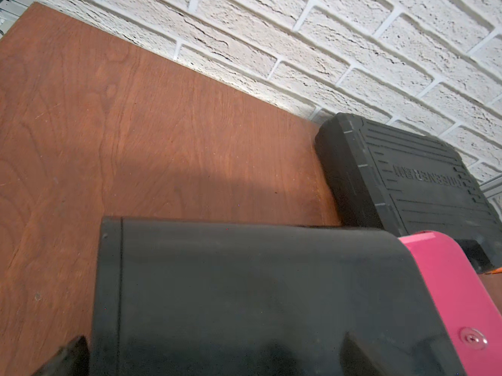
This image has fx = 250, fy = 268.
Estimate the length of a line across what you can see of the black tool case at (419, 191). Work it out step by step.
Physical span ≈ 37.8 cm
Opposite edges: (317, 153), (500, 221)
Span in the image = √((500 − 317)² + (221 − 153)²) = 195 px
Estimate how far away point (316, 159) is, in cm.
49.1
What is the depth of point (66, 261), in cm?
25.3
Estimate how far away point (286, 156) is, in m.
0.461
